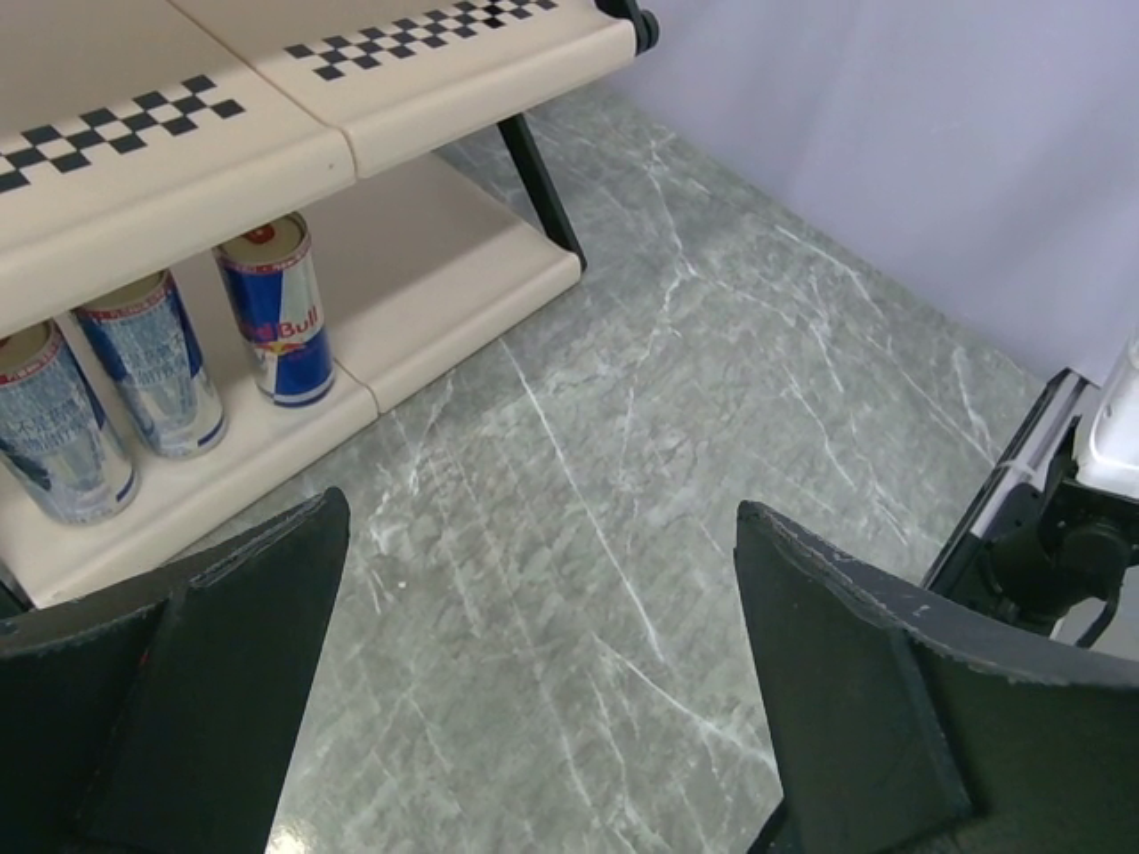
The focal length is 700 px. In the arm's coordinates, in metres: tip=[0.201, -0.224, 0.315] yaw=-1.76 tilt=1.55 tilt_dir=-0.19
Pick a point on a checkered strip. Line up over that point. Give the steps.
Checkered strip: at (362, 52)
Where the gripper would land: (452, 792)
Error right in the picture ≈ -0.102 m
Error up in the picture ≈ 0.320 m
Picture right, in the arm's axes = (cos(yaw), sin(yaw)) = (cos(-1.76), sin(-1.76)) = (-0.188, -0.982)
Picture up, in the arm's axes = (-sin(yaw), cos(yaw)) = (0.982, -0.188)
Move = error right × picture right + error up × picture up = -0.102 × (-0.188, -0.982) + 0.320 × (0.982, -0.188) = (0.333, 0.040) m
New position = tip + move = (0.201, -0.224) + (0.333, 0.040) = (0.534, -0.184) m
Length of the move = √(0.333² + 0.040²) = 0.335 m
Already lined up (within 0.02 m)? 0.335 ≥ 0.02, so no
